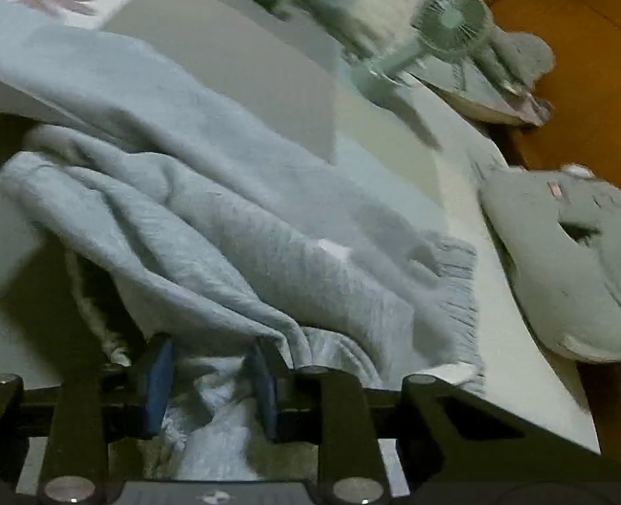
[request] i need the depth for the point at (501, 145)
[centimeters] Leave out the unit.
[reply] 102.5
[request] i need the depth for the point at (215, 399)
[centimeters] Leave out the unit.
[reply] 13.5
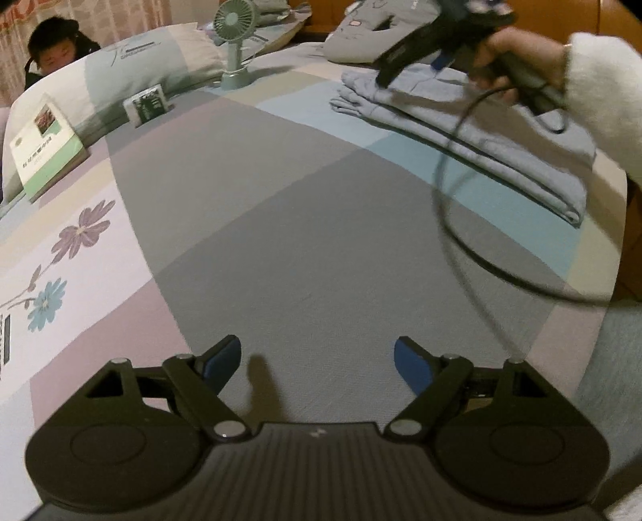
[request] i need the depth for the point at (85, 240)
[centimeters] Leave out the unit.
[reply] 26.8
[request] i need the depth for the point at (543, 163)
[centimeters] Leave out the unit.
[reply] 22.3
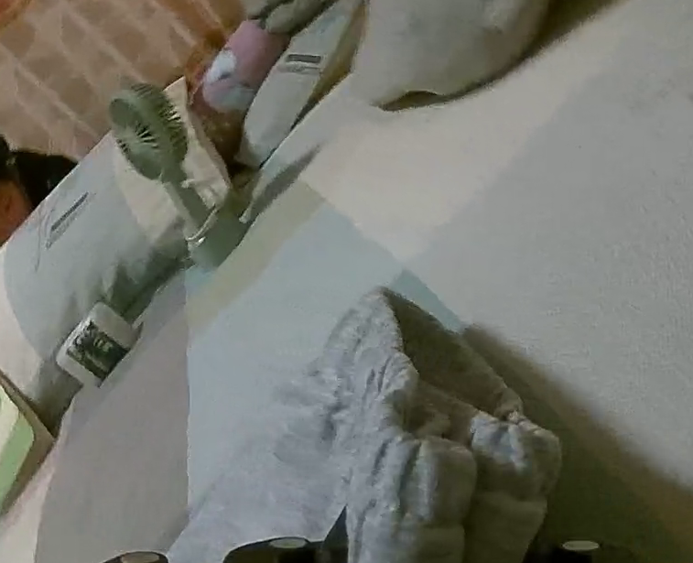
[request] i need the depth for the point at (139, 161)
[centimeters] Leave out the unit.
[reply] 70.0
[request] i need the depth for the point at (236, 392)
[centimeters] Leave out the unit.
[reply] 40.8
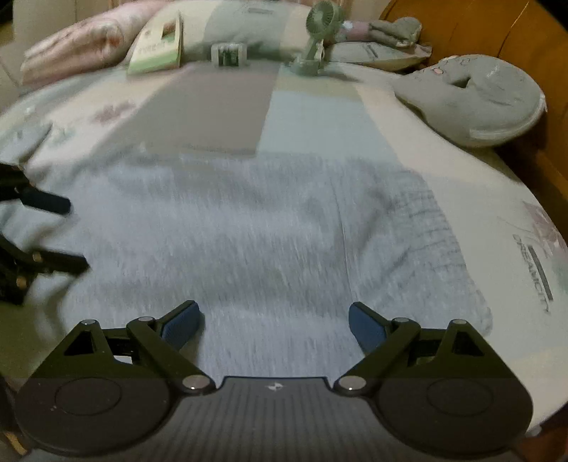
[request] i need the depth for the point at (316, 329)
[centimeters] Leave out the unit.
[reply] 14.5
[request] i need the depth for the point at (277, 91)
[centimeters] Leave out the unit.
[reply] 43.5
